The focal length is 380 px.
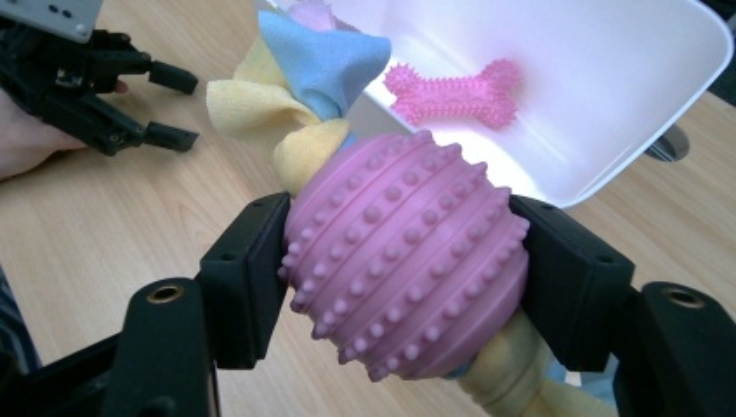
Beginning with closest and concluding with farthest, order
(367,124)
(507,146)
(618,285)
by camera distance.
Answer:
(618,285) < (367,124) < (507,146)

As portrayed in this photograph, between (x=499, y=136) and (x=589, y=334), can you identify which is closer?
(x=589, y=334)

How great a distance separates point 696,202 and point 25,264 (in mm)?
562

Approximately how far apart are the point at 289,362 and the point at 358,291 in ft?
0.737

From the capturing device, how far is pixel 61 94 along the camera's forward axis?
0.273 metres

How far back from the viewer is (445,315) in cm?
7.3

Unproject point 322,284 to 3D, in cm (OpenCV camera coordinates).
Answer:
(-0.9, 1.6, 7.8)

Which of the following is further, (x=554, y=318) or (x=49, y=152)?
(x=49, y=152)

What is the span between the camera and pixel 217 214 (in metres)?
0.321

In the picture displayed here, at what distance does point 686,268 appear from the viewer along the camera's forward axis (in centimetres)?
29.6

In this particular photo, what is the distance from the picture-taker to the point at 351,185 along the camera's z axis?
0.079m

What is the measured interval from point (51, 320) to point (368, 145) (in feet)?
1.081

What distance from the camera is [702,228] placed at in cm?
31.0

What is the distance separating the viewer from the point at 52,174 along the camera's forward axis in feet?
1.114

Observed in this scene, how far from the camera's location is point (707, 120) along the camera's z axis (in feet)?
1.160

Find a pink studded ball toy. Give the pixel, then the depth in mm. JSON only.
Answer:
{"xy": [407, 252], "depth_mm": 73}

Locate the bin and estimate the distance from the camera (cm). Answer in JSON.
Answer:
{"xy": [598, 79], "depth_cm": 27.3}

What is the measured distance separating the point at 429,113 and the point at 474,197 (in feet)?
0.852

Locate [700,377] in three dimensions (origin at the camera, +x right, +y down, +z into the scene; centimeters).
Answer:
(4.3, 2.2, 4.8)
